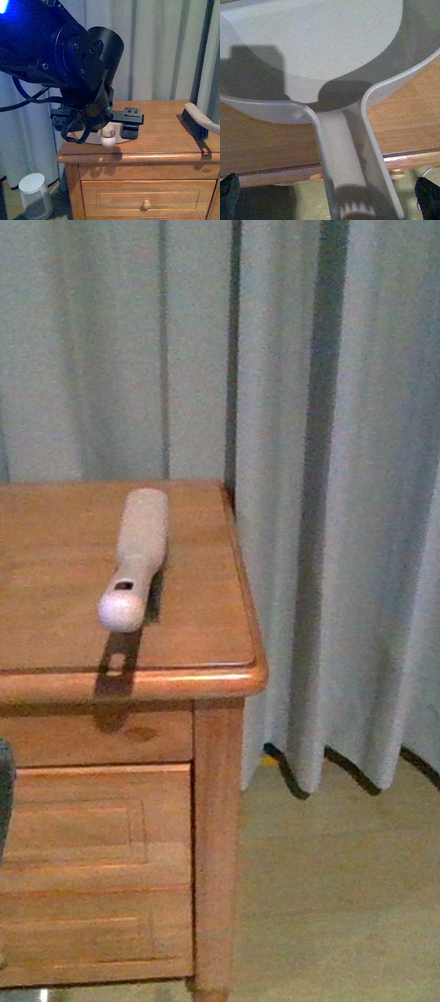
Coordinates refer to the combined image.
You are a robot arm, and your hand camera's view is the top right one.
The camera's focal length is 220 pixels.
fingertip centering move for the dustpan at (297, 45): 1.8 cm left, 3.8 cm up
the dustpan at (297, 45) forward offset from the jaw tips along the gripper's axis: 15.8 cm
